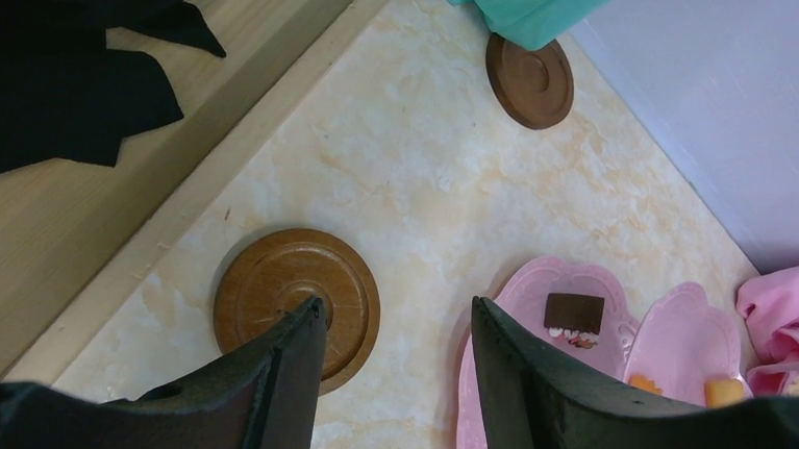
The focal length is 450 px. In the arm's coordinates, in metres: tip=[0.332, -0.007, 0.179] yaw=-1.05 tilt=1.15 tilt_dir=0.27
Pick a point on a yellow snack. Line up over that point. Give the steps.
Yellow snack: pixel (720, 391)
Spot straight below the gripper: (271, 326)
Gap right in the picture ≈ 0.320 m
Gap up in the picture ≈ -0.045 m
Picture right, in the arm's axes = (cos(yaw), sin(yaw)) = (cos(-1.05), sin(-1.05)) = (0.498, -0.867)
Picture up, in the arm's axes = (-sin(yaw), cos(yaw)) = (0.867, 0.498)
Move = gap right × picture right + gap up × picture up = 0.320 × (0.498, -0.867) + (-0.045) × (0.867, 0.498) = (0.120, -0.300) m
New position = tip + move = (0.332, -0.007) + (0.120, -0.300) = (0.452, -0.307) m
Length of the move = √(0.120² + (-0.300)²) = 0.323 m
Already lined up (within 0.02 m)? 0.323 ≥ 0.02, so no
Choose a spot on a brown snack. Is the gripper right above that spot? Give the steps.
Brown snack: pixel (573, 312)
Spot straight below the gripper: (271, 326)
Gap right in the picture ≈ 0.252 m
Gap up in the picture ≈ 0.018 m
Picture right, in the arm's axes = (cos(yaw), sin(yaw)) = (cos(-1.05), sin(-1.05)) = (0.498, -0.867)
Picture up, in the arm's axes = (-sin(yaw), cos(yaw)) = (0.867, 0.498)
Move = gap right × picture right + gap up × picture up = 0.252 × (0.498, -0.867) + 0.018 × (0.867, 0.498) = (0.141, -0.210) m
New position = tip + move = (0.332, -0.007) + (0.141, -0.210) = (0.473, -0.217) m
Length of the move = √(0.141² + (-0.210)²) = 0.253 m
Lined up (within 0.02 m)? 0.253 ≥ 0.02, so no
